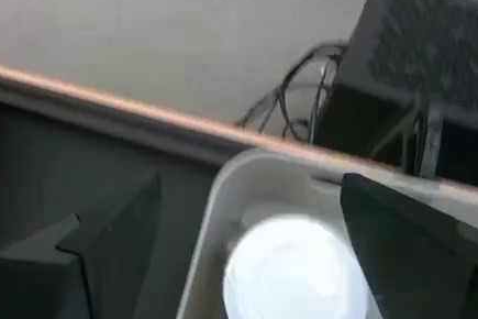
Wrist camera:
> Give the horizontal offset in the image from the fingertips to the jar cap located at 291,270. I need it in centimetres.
Close to 1.3 cm right.
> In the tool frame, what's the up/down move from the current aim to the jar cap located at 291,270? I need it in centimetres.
About 3.0 cm down.
